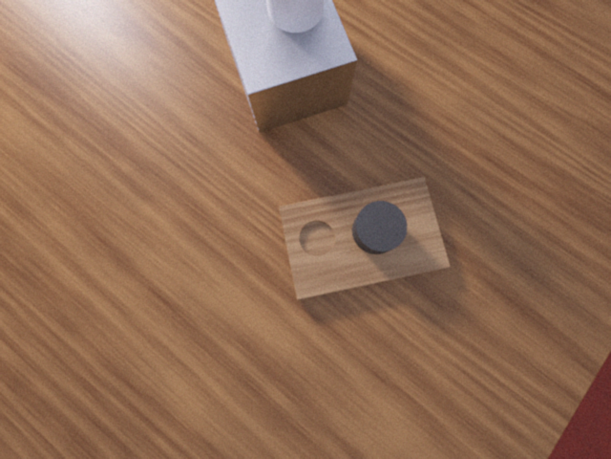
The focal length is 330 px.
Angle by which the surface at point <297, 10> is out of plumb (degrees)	0 deg
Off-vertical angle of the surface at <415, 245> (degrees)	90 deg
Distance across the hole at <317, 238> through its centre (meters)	0.029 meters
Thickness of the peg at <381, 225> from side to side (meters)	0.038 meters
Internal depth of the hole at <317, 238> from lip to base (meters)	0.004 meters
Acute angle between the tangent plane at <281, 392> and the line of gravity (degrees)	90 deg
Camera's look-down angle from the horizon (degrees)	80 deg
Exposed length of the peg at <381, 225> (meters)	0.023 meters
